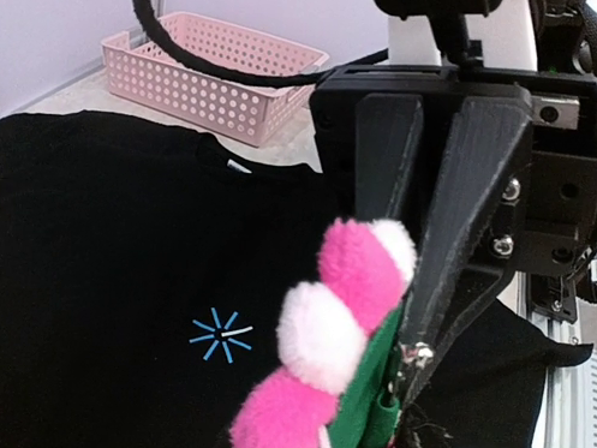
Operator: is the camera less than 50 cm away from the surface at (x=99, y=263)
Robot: yes
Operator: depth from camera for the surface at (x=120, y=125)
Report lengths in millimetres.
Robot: 513 mm
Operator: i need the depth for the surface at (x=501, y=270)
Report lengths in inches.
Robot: 4.8 in
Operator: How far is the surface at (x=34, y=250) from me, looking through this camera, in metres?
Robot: 0.354 m
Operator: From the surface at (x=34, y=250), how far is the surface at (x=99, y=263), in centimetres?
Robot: 7.1 cm
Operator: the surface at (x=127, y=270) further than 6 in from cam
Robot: yes
